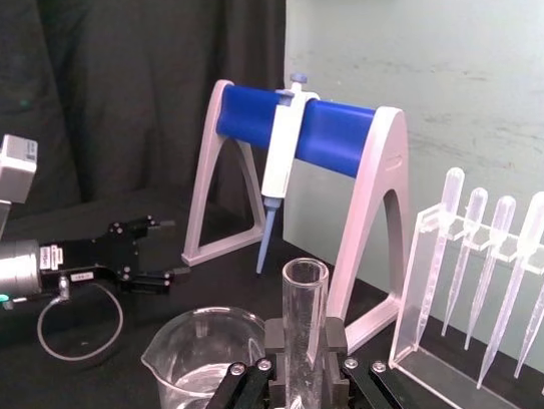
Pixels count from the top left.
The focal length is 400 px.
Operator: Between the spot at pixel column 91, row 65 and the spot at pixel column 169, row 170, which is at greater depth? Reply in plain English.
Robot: My answer is the spot at pixel column 169, row 170.
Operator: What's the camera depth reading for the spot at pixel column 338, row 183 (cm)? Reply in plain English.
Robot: Roughly 96 centimeters from the viewpoint.
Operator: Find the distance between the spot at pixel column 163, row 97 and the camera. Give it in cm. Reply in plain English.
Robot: I'd estimate 86 centimeters.
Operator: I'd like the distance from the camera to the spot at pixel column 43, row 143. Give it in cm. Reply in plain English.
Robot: Looks like 74 centimeters.
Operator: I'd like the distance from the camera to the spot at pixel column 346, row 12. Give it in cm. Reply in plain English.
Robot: Maybe 83 centimeters.
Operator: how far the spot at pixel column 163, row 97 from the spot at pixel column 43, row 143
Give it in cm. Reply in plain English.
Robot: It's about 26 centimeters.
